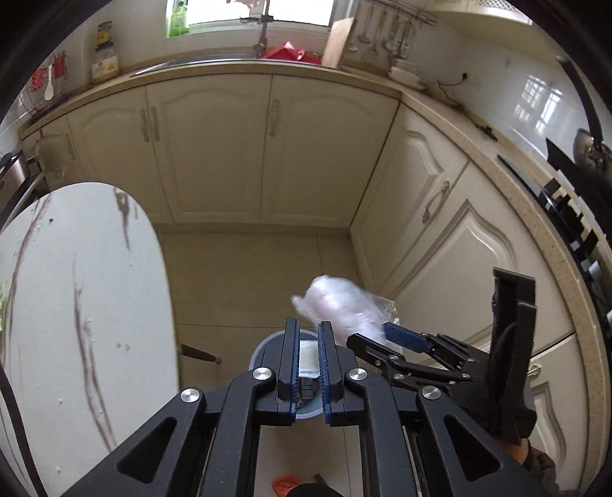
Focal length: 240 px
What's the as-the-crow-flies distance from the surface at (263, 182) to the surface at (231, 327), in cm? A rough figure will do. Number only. 53
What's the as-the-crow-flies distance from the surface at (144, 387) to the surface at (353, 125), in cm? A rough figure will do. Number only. 79
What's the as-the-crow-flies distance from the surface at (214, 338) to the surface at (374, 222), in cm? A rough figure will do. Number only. 72
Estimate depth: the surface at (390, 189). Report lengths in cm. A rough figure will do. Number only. 76
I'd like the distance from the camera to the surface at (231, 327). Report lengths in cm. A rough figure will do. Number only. 81
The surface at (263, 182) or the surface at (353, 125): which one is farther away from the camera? surface at (263, 182)
